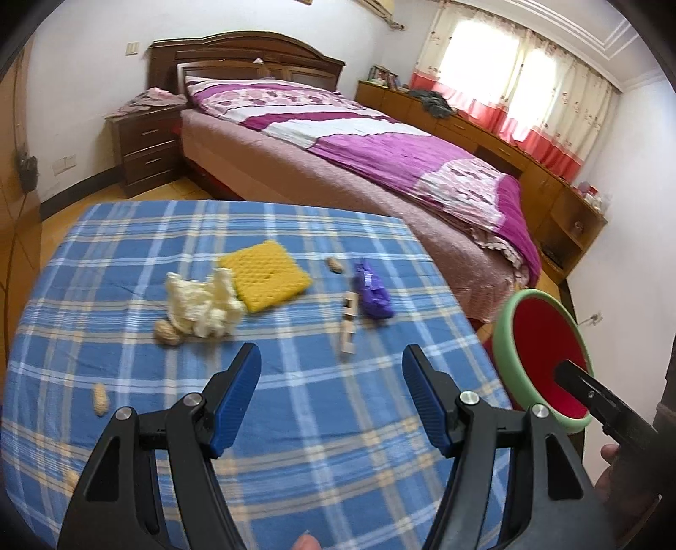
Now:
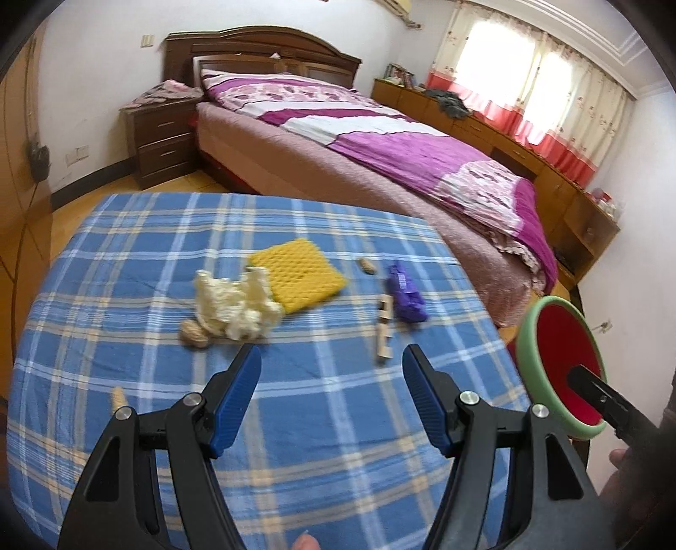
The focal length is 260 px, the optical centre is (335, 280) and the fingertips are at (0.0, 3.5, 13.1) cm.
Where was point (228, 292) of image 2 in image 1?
[195, 292]
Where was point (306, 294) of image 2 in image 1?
[270, 293]
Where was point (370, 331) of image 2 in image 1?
[335, 328]
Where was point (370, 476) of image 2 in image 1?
[332, 469]
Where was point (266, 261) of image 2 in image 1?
[234, 263]
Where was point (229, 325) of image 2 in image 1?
[196, 323]
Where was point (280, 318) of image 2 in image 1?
[244, 316]
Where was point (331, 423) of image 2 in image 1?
[294, 417]
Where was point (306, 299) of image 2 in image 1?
[271, 298]
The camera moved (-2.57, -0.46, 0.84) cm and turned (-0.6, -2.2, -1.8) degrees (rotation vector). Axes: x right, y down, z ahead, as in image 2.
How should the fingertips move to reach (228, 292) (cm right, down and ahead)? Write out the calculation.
In image 1: (195, 292)
Lens distortion: too large to triangulate
Depth by eye: about 19.0 cm
Right of the camera: about -8.3 cm
Down from the camera: about 0.9 cm
Offset = (right, down, depth) - fingertips = (-8.3, 0.9, 19.0) - (0.0, 3.5, 13.1) = (-8.3, -2.6, 5.9) cm
Would the fingertips close on that exact spot? no
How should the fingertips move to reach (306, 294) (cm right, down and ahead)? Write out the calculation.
In image 1: (270, 293)
Lens distortion: small
Without the rotation = (270, 293) rotated by (0.6, 2.2, 1.8) degrees = (280, 288)
Disparity in x = 280 - 306 = -26 px
Pixels from centre = 280 - 335 = -55 px
Depth = (focal length * move right - pixels from centre * move ahead) / disparity = (260 * (-2.57) - (-55) * 0.84) / (-26) = (-668.2 - (-46.2)) / (-26) = -622 / (-26) = 23.9 cm
Right of the camera = (x - centre x) * depth / focal length = (306 - 335) * 23.9 / 260 = -2.7 cm
Down from the camera = (y - centre y) * depth / focal length = (294 - 280) * 23.9 / 260 = 1.3 cm
Offset = (right, down, depth) - fingertips = (-2.7, 1.3, 23.9) - (0.0, 3.5, 13.1) = (-2.7, -2.2, 10.8) cm
Would the fingertips close on that exact spot? no
